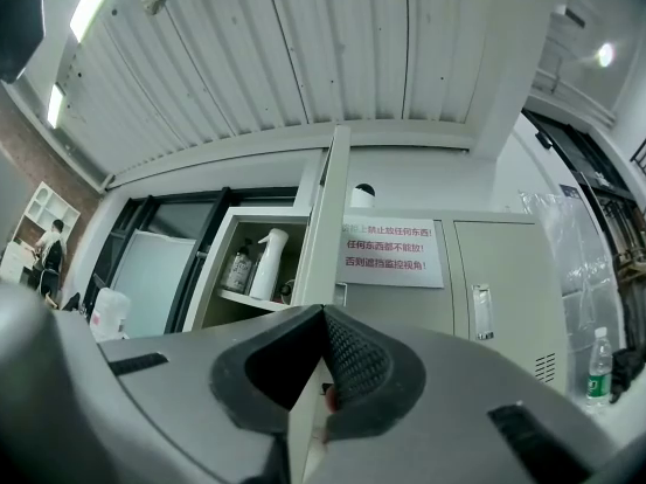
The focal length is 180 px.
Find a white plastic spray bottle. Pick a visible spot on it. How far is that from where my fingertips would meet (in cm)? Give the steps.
Where the fingertips would meet: at (315, 305), depth ≈ 10.7 cm
White plastic spray bottle: at (268, 260), depth ≈ 45.0 cm
Ahead = object depth - fingertip depth = 45.0 - 10.7 = 34.3 cm
Right of the fingertips ≈ -14.9 cm
Down from the fingertips ≈ 4.7 cm
Total distance = √(ahead² + right² + down²) = √(34.3² + (-14.9)² + 4.7²) = 37.7 cm
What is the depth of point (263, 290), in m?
0.408
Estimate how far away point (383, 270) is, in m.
0.321
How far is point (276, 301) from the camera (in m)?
0.451
